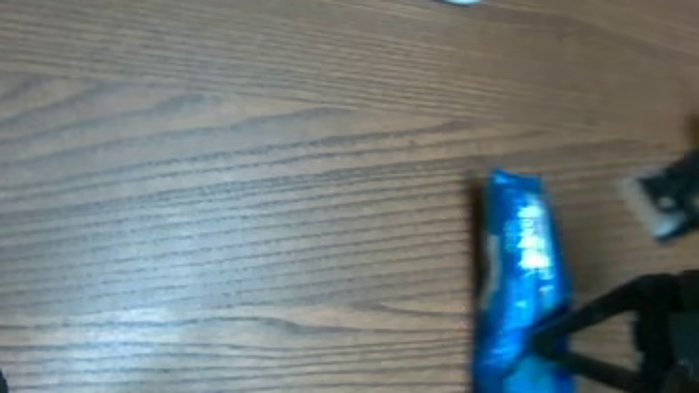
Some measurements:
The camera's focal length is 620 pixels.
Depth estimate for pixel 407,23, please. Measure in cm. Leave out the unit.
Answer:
42.0
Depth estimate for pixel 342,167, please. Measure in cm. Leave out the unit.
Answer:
37.0
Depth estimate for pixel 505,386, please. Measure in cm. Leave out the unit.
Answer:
35.7
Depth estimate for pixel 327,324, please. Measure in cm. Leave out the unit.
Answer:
34.3
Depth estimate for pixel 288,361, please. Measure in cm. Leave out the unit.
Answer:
32.8
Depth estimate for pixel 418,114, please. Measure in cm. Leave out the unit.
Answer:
40.6
